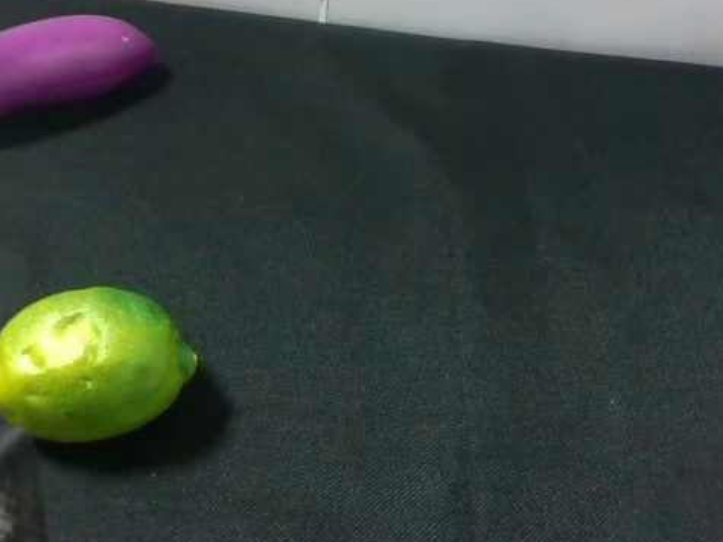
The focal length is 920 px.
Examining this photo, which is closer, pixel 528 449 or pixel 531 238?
pixel 528 449

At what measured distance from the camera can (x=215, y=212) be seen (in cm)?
52.0

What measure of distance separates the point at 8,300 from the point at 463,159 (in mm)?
276

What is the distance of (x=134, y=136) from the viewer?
0.554 metres

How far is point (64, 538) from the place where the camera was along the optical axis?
1.267ft

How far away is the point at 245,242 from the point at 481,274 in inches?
5.16

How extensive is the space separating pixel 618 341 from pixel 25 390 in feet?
0.963

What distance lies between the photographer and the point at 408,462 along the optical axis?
42.8 centimetres

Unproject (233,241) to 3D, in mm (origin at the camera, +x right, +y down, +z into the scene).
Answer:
(-70, -16, 507)

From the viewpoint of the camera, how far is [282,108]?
1.926ft

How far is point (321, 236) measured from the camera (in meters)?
0.517

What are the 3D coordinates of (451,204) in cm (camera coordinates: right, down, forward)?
(5.3, -3.9, 54.6)

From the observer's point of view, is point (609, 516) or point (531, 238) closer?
point (609, 516)

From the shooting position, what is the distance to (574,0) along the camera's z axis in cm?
65.6

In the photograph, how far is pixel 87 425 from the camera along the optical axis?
1.278ft

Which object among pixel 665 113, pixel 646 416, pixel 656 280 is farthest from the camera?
pixel 665 113

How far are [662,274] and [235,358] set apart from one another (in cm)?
24.7

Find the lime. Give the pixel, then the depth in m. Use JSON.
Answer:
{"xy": [87, 363], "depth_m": 0.380}
